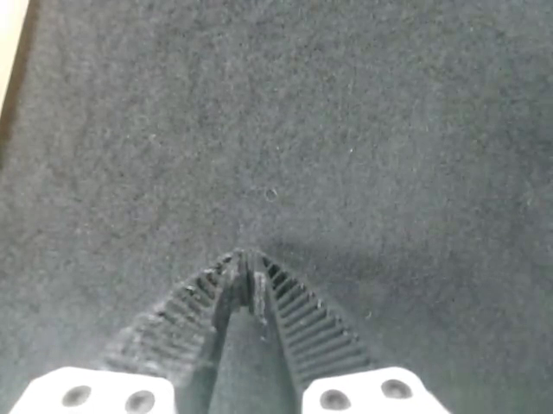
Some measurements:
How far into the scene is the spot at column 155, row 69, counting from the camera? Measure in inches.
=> Roughly 5.5 in
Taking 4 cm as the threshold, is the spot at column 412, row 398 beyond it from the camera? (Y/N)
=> Y
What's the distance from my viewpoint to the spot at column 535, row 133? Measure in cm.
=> Roughly 14.1 cm
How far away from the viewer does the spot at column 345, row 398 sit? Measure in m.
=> Roughly 0.074 m
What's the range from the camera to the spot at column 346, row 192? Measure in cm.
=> Roughly 13.9 cm
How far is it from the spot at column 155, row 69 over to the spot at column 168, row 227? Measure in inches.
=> Roughly 2.2 in
